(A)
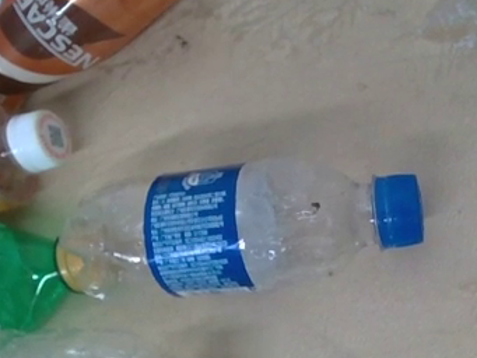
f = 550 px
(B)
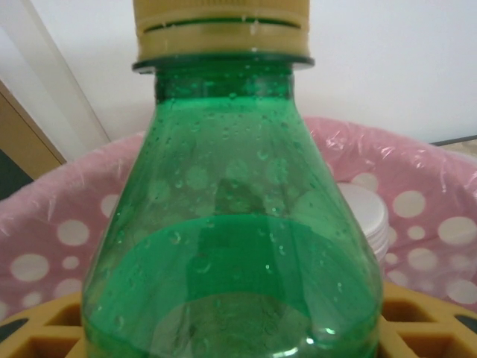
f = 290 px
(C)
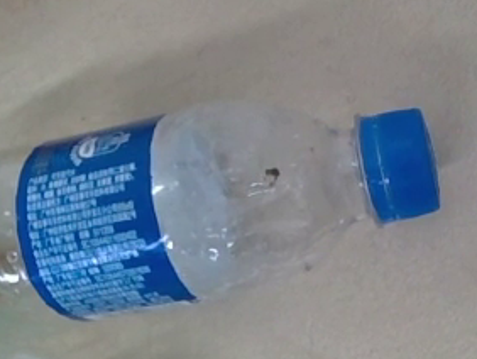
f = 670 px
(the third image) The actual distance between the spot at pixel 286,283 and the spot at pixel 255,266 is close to 4.3 centimeters.
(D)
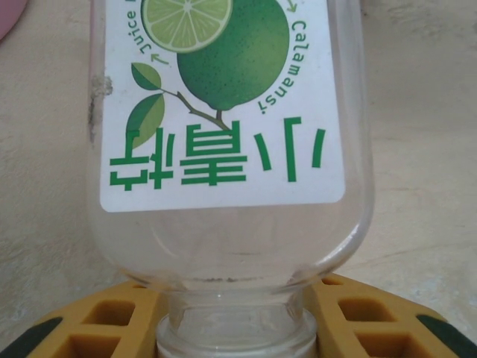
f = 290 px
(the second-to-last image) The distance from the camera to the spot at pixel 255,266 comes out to 17.9 centimeters.
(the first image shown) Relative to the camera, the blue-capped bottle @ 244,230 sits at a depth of 21.9 centimeters.
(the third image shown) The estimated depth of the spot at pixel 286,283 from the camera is 21.9 centimeters.
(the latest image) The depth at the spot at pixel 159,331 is 6.1 centimeters.
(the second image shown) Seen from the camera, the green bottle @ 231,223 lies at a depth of 5.8 centimeters.
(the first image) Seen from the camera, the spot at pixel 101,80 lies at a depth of 34.0 centimeters.
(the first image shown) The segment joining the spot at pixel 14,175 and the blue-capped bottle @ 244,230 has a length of 14.9 centimeters.
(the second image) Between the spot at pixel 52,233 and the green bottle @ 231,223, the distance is 10.1 centimeters.
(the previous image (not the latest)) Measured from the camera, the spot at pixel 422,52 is 21.1 centimeters away.
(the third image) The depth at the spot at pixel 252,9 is 23.5 centimeters.
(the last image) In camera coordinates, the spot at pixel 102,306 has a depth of 6.7 centimeters.
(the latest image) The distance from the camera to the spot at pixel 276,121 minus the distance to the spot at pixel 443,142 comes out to -19.4 centimeters.
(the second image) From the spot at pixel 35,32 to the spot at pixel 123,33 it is 7.0 centimeters.
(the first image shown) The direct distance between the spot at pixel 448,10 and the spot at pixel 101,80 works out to 19.7 centimeters.
